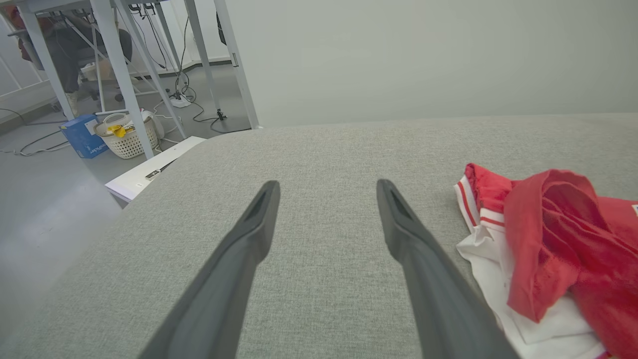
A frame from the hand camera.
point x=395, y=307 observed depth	16.1 cm.
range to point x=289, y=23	55.8 cm.
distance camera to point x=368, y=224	21.9 cm.
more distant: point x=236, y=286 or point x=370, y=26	Point x=370, y=26.
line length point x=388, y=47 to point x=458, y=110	23.8 cm.
